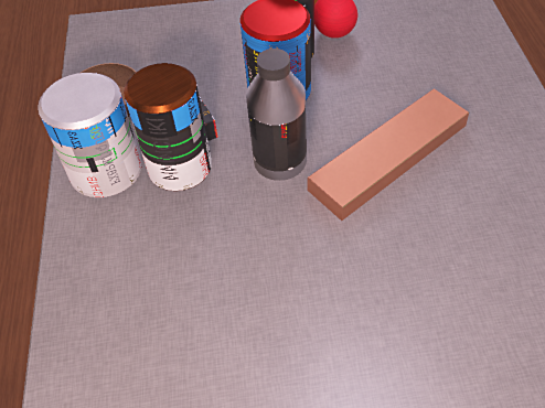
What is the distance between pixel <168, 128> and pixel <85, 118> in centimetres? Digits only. 7.3
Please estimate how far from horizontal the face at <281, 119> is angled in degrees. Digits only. 89
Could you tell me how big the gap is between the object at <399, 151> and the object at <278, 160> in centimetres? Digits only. 2.3
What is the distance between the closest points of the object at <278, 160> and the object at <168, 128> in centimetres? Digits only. 4.4
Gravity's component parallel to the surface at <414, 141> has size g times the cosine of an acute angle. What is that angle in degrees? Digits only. 90
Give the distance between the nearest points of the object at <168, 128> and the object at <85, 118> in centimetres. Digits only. 0.6
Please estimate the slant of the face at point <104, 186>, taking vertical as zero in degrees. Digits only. 0
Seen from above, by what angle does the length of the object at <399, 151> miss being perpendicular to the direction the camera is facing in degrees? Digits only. 40
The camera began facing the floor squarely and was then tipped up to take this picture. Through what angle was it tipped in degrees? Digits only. 36
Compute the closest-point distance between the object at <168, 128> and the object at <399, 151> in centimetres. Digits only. 10.5
